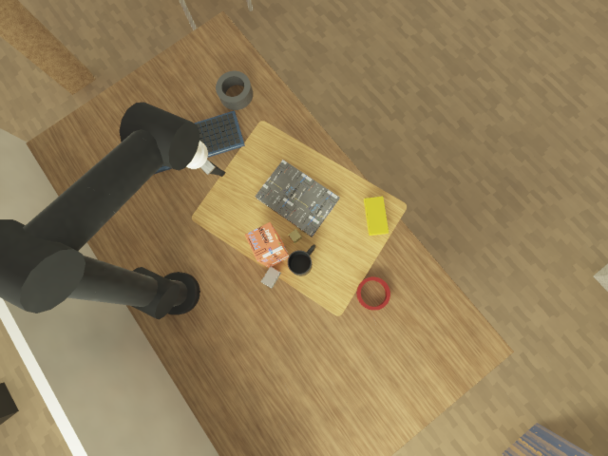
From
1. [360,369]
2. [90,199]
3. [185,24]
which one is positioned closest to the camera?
[90,199]

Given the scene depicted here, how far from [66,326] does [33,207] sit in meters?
0.409

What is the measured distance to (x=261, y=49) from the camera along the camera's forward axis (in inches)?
82.70

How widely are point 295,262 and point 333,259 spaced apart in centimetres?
11.7

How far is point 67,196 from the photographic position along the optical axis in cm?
50.2

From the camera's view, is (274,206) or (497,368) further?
(497,368)

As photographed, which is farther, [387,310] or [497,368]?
[497,368]

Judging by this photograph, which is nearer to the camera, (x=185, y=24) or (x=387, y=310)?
(x=387, y=310)

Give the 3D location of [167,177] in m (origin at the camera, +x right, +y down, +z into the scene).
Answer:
(-0.450, -0.168, 1.111)

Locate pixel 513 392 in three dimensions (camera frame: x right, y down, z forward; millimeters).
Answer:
(1029, 809, 1653)

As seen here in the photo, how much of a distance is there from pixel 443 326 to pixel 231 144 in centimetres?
86.0

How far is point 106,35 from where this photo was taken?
7.137 feet

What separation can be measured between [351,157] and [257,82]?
0.888 m

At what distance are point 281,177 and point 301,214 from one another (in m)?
0.137

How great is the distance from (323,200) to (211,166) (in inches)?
15.32

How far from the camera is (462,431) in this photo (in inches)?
64.17

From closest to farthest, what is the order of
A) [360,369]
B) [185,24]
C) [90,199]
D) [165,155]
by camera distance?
1. [90,199]
2. [165,155]
3. [360,369]
4. [185,24]

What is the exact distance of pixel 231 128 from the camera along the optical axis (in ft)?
3.663

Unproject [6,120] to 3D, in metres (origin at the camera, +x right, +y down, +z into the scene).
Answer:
(-1.847, -0.669, 2.087)

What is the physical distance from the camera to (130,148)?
0.569m

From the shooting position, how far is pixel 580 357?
1.670m

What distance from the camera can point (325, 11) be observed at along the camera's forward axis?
2133 mm

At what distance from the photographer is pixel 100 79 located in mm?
2113
